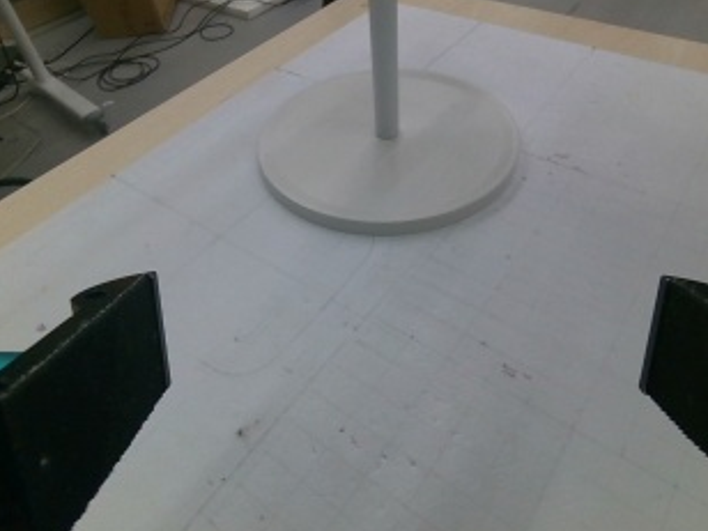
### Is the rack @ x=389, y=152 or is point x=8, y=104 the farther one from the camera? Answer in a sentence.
Of the rack @ x=389, y=152 and point x=8, y=104, the camera is farther from point x=8, y=104.

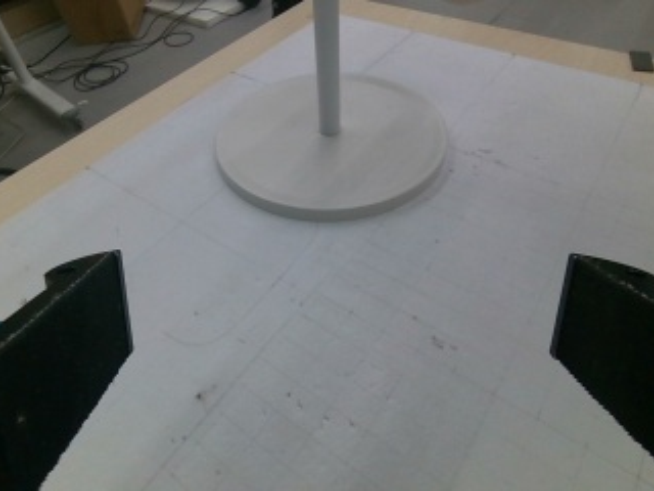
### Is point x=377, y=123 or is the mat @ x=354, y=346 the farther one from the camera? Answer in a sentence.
Of point x=377, y=123 and the mat @ x=354, y=346, the camera is farther from point x=377, y=123.

